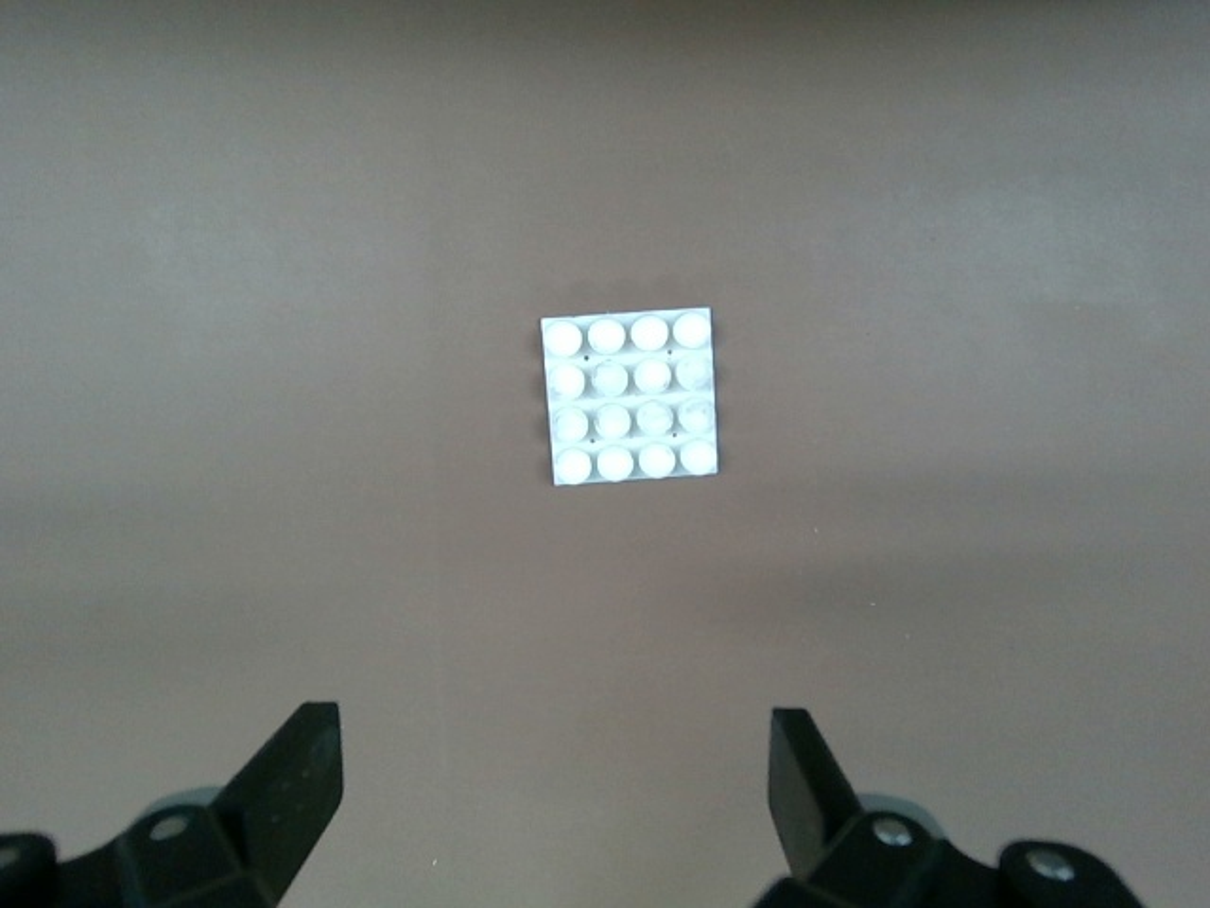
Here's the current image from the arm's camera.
How much jaw opening does the white square studded plastic plate require? No need to be exact. Reply in plain English.
The white square studded plastic plate: about 0.12 meters.
What distance separates the white square studded plastic plate from the camera? No need to be exact. Reply in plain English.
It's 0.55 meters away.
